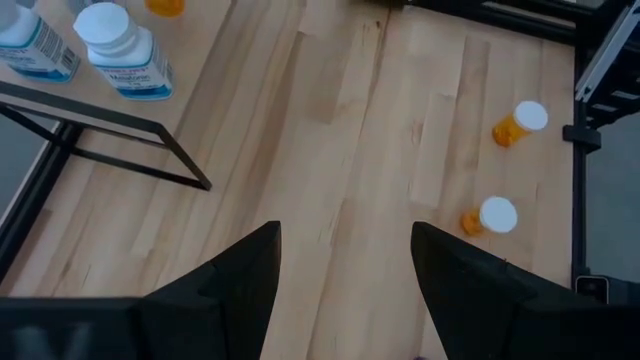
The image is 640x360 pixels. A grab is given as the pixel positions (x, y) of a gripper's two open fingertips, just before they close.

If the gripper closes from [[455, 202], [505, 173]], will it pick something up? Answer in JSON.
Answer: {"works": false, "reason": "slips"}

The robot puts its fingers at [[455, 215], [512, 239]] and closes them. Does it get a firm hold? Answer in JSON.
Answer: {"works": true}

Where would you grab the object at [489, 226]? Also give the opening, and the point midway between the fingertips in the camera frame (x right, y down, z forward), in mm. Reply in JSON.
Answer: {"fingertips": [[475, 195], [496, 243]], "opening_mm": 67, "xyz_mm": [218, 48, 429]}

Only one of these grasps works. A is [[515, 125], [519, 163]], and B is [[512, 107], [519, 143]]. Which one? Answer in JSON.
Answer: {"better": "B", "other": "finger_hits_object"}

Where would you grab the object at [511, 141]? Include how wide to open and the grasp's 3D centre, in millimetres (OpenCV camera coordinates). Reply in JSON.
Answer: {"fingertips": [[503, 108], [532, 142]], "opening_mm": 65, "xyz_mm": [288, -86, 473]}

